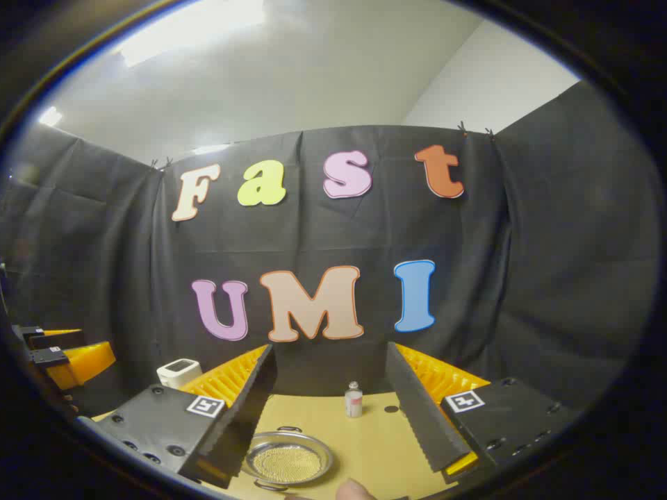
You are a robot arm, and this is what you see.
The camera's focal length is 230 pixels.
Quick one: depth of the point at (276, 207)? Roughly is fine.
Close to 86 cm.
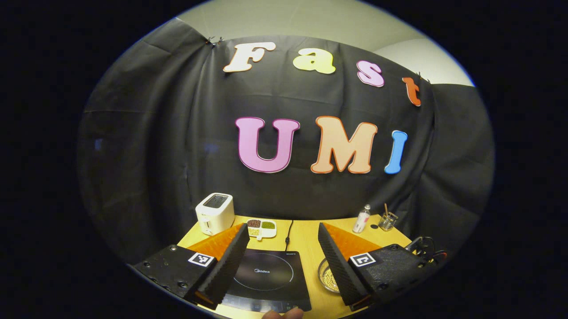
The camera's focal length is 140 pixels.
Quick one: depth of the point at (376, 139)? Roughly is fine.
Close to 62 cm.
